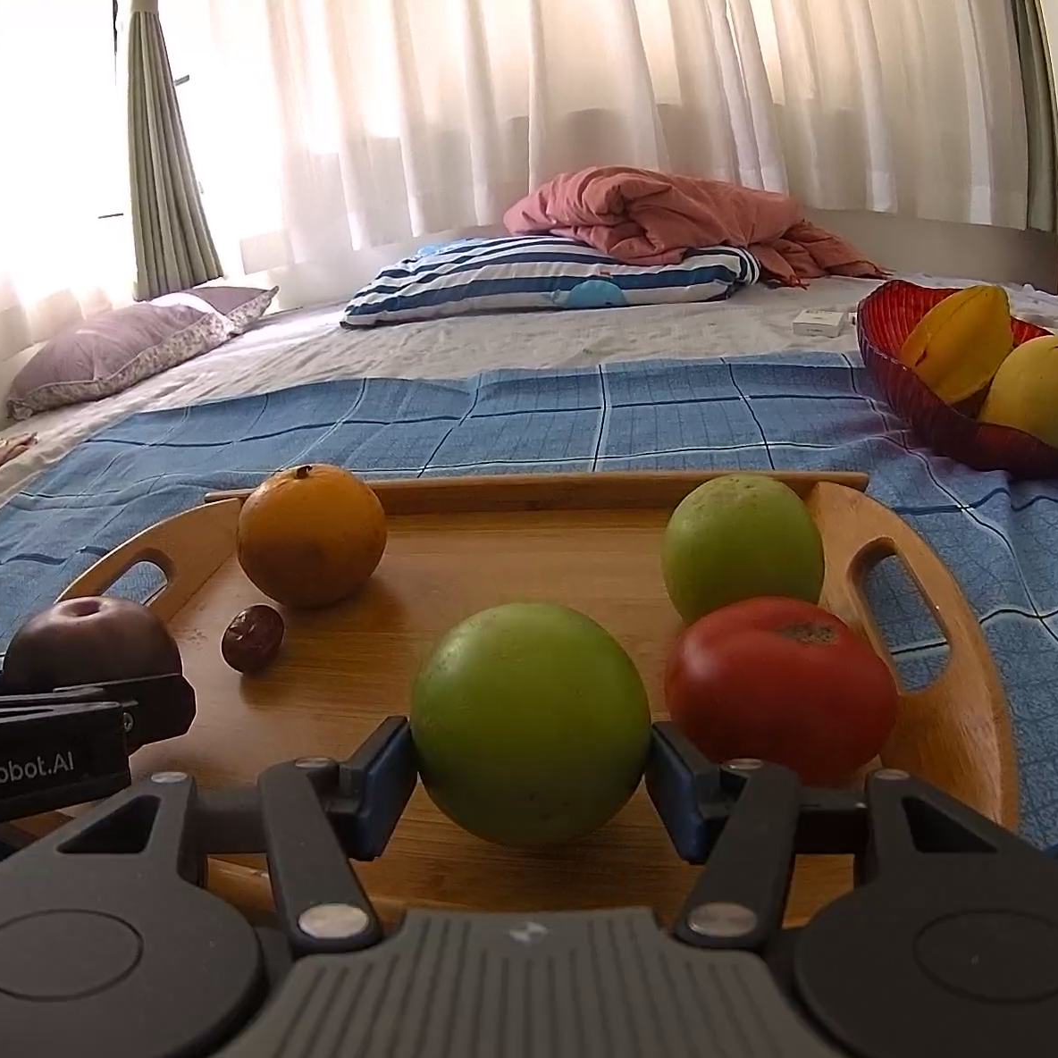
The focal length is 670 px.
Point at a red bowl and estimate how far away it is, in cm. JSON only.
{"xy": [894, 308], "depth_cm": 43.7}
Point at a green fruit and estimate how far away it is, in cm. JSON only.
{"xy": [526, 708], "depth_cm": 11.7}
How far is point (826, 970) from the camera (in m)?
0.05
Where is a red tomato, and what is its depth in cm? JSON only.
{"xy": [774, 679], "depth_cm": 15.8}
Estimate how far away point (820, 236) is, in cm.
121.6
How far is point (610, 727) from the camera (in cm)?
11.9
